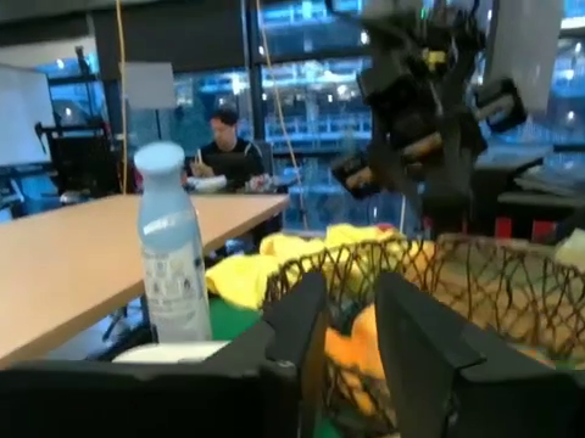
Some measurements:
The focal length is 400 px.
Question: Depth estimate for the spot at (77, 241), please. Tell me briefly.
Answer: About 91.2 cm.

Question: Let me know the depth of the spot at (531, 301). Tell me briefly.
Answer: Looks like 41.4 cm.

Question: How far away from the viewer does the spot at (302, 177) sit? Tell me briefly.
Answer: 374.7 cm or so.

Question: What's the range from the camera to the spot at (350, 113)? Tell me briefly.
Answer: Roughly 356.1 cm from the viewpoint.

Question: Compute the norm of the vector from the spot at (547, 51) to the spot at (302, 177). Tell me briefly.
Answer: Estimated: 265.1 cm.

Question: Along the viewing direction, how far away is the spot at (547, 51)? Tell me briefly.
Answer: Estimated at 119.0 cm.

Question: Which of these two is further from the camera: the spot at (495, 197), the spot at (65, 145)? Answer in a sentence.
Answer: That's the spot at (65, 145).

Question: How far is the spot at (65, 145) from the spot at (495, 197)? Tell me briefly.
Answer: Roughly 241.3 cm.

